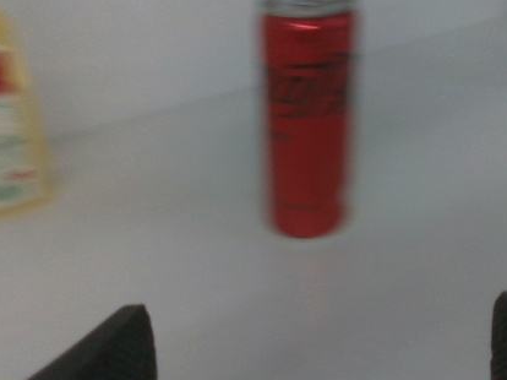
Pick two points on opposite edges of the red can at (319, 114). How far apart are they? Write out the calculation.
Real size ~ 4.8 cm
Edges: (267, 114), (349, 114)
Size in pixels = 349 - 267 = 82 px
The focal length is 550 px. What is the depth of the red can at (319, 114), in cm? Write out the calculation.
Distance from the camera = focal length * real size / size in pixels = 550 * 4.8 / 82 = 32.2 cm
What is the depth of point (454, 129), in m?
0.533
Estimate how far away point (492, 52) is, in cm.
72.9
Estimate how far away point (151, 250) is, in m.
0.380
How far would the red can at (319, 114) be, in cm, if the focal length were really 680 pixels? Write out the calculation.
Distance from the camera = focal length * real size / size in pixels = 680 * 4.8 / 82 = 39.8 cm
